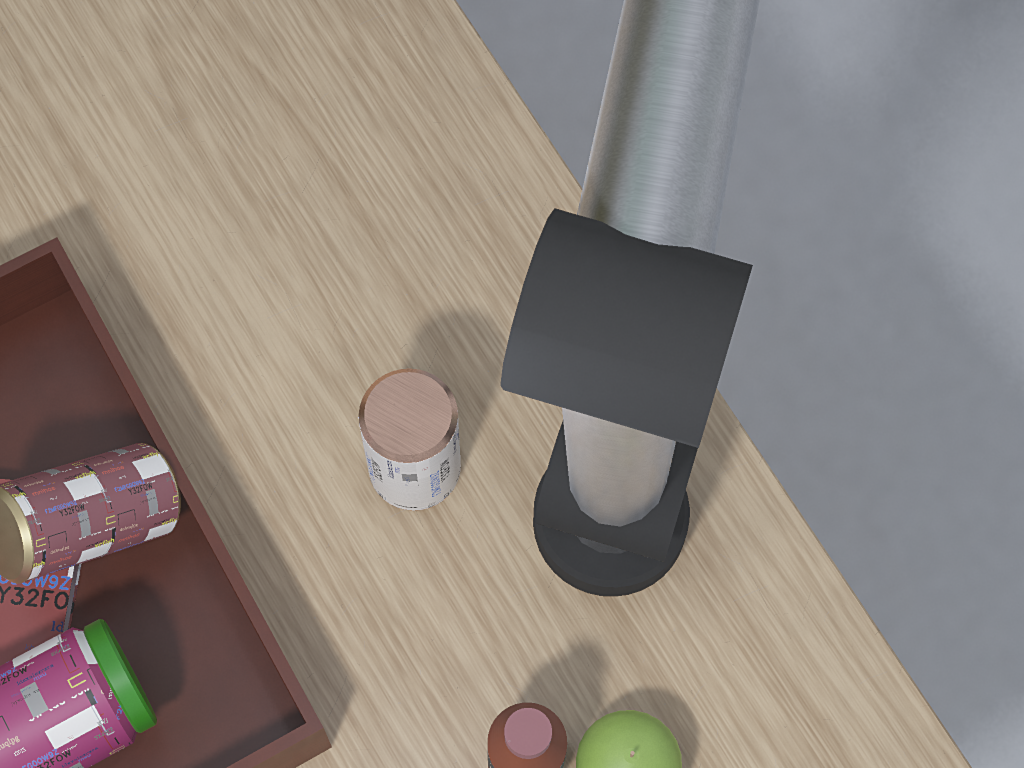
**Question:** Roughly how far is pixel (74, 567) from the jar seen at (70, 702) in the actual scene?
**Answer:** 0.15 m.

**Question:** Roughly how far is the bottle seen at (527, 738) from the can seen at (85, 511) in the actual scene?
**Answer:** 0.32 m.

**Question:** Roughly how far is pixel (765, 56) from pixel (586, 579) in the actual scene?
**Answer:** 1.10 m.

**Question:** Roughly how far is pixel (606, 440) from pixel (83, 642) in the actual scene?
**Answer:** 0.48 m.

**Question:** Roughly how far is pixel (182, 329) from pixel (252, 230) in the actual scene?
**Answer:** 0.09 m.

